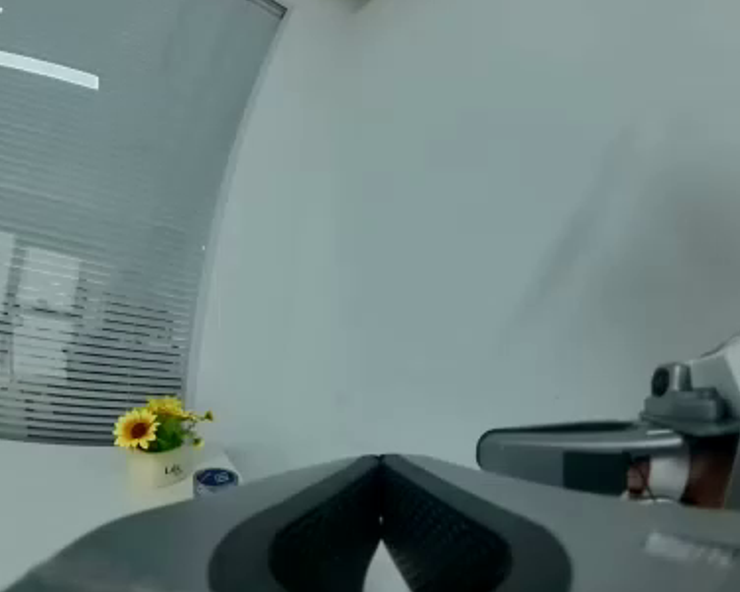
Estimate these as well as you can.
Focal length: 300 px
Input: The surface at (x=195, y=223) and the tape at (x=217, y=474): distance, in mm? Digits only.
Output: 638
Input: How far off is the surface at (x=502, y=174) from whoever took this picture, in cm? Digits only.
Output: 49.6
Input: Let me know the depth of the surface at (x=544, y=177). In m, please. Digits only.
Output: 0.442
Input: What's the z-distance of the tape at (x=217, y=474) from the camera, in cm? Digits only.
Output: 49.5
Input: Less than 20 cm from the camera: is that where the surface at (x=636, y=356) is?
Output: No
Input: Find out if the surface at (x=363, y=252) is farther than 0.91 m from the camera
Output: No
